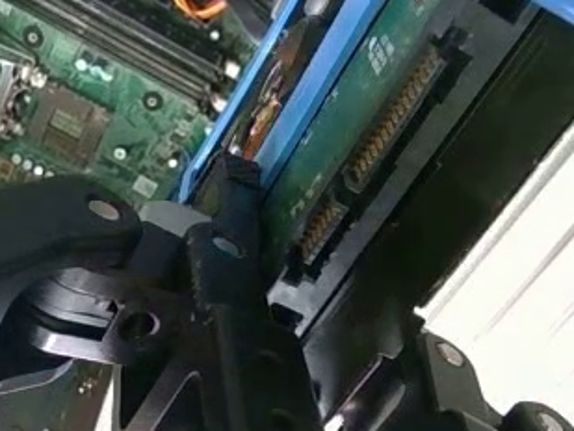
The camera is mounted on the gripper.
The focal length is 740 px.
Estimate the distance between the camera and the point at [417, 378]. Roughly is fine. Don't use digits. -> twelve centimetres
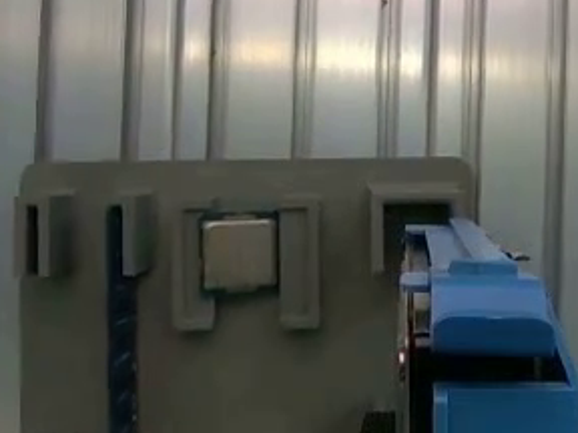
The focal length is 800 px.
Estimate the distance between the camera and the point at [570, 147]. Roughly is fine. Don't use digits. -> thirty-six centimetres
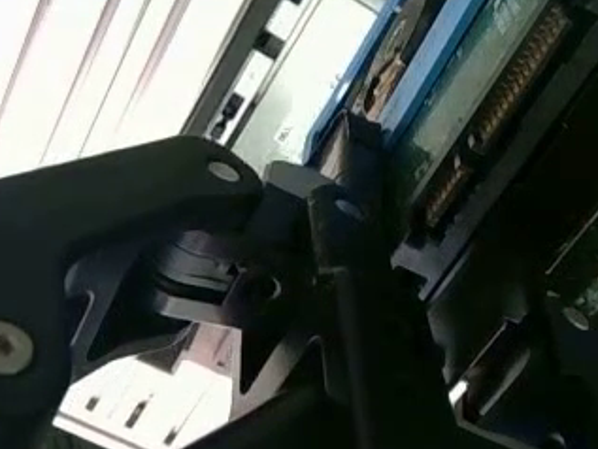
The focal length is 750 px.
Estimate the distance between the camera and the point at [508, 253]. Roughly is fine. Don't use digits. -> thirteen centimetres
